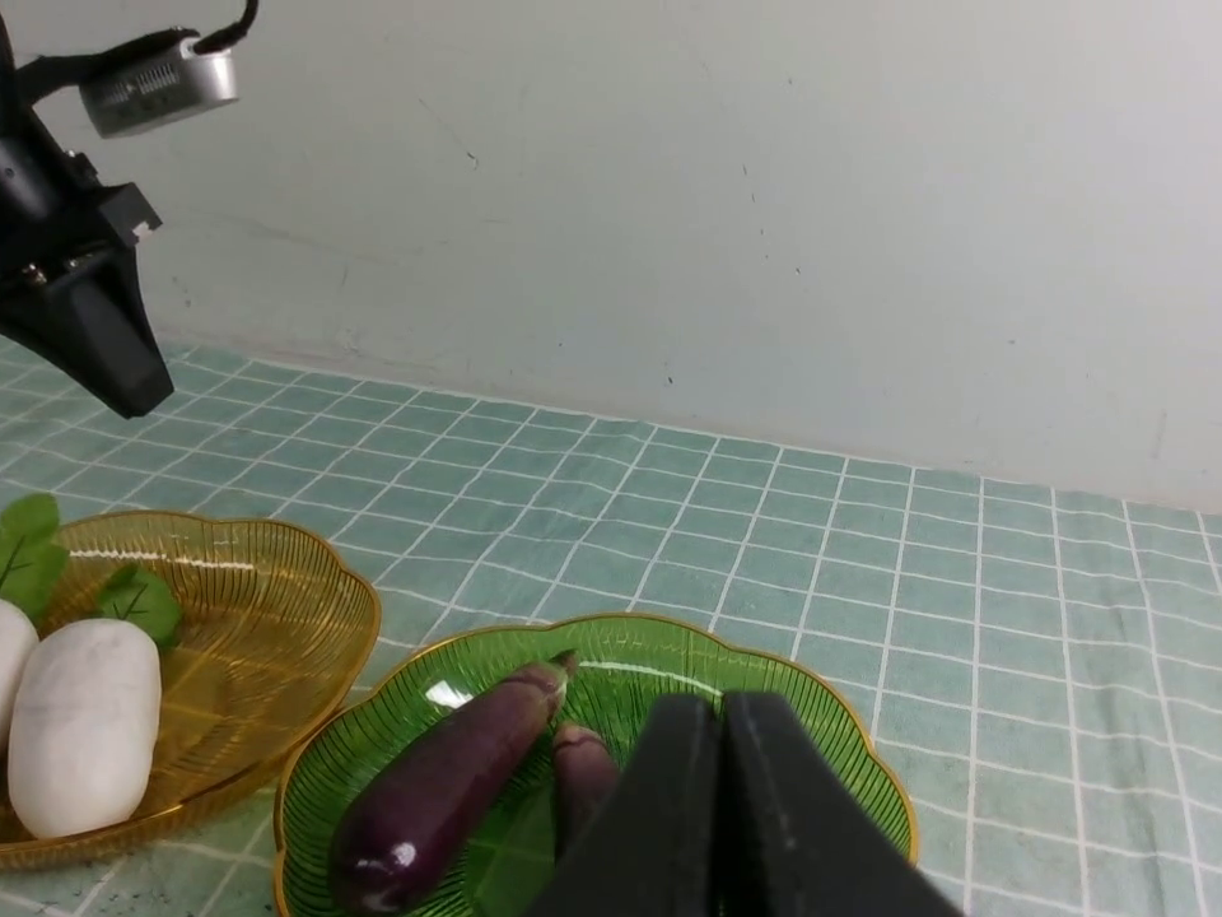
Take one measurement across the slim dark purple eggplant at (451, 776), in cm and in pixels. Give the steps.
Real size ≈ 4.1 cm
Edge pixels: (407, 746), (491, 804)
Size in the image = √((491 − 407)² + (804 − 746)²) = 102 px
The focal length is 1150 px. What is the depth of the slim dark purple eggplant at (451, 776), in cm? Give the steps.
Depth = focal length × real size / size in the image = 1150 × 4.1 / 102 = 46.2 cm
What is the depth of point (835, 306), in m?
0.791
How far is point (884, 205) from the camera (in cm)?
74.9
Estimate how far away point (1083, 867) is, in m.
0.491
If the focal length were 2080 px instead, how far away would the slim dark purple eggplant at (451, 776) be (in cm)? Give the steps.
Depth = focal length × real size / size in the image = 2080 × 4.1 / 102 = 83.6 cm
